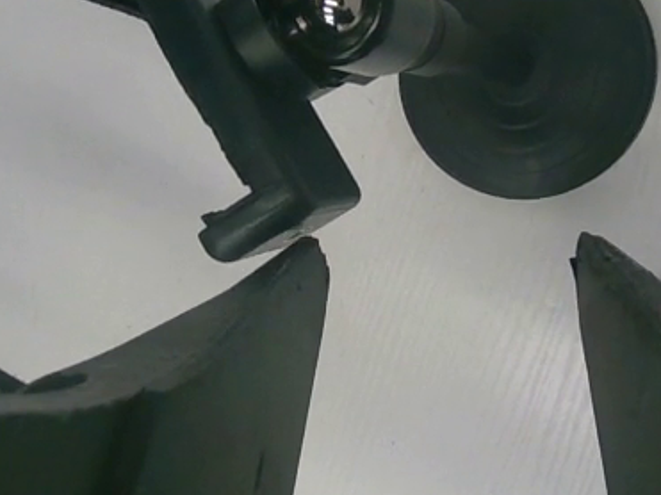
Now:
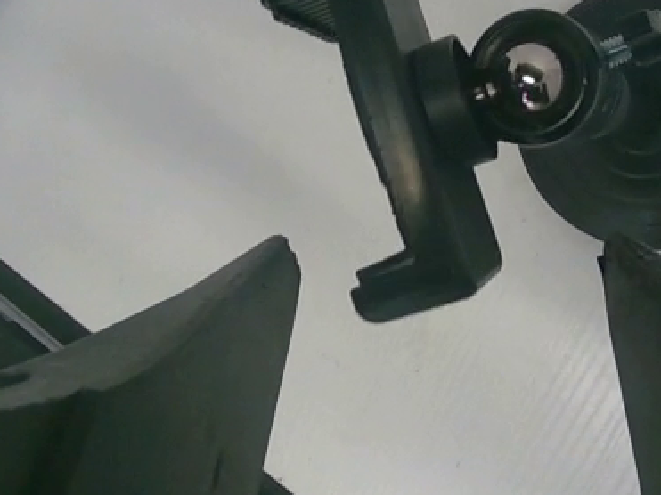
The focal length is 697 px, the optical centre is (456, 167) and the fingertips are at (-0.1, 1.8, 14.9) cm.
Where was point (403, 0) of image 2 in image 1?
out of view
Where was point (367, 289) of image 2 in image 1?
[214, 230]
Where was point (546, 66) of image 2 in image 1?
out of view
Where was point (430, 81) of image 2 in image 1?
[238, 26]
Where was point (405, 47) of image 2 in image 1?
[210, 1]
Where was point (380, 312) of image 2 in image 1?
[224, 247]
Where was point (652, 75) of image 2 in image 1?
[515, 28]
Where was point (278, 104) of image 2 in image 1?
[170, 110]
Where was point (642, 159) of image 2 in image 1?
[517, 110]
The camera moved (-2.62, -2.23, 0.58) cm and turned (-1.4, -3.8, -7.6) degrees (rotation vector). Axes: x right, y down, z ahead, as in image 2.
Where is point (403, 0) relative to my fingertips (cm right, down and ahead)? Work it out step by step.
Match in image 1: out of view, so can't triangulate
Depth by eye ≈ 14.6 cm
Right of the camera = (x - centre x) · depth / focal length = (403 - 456) · 14.6 / 697 = -1.1 cm
Down from the camera = (y - centre y) · depth / focal length = (0 - 167) · 14.6 / 697 = -3.5 cm
From the fingertips = (right, down, depth) - fingertips = (-1.1, -3.5, 14.6) - (-0.1, 1.8, 14.9) = (-1.0, -5.3, -0.3) cm
If I closed now, would that point be between the fingertips? no
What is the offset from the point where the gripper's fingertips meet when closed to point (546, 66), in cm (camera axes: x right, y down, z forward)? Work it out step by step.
Match in image 1: out of view, so can't triangulate
Depth by eye ≈ 13.6 cm
Right of the camera = (x - centre x) · depth / focal length = (546 - 456) · 13.6 / 697 = 1.8 cm
Down from the camera = (y - centre y) · depth / focal length = (66 - 167) · 13.6 / 697 = -2.0 cm
From the fingertips = (right, down, depth) - fingertips = (1.8, -2.0, 13.6) - (-0.1, 1.8, 14.9) = (1.9, -3.8, -1.3) cm
If I closed now, would that point be between the fingertips? no
